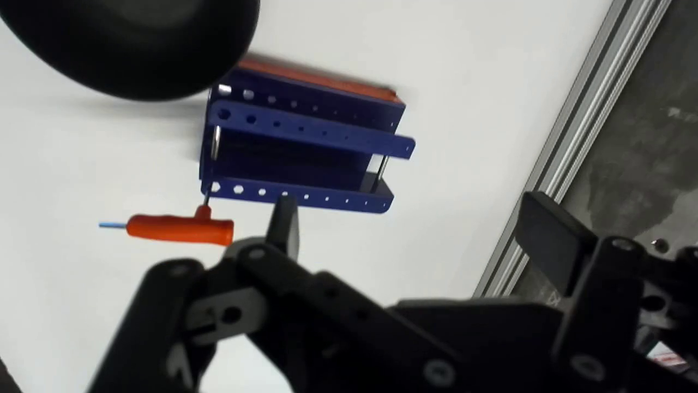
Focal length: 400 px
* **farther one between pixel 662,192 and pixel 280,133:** Pixel 662,192.
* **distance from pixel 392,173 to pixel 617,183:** 31 centimeters.
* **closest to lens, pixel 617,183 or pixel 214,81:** Pixel 214,81.
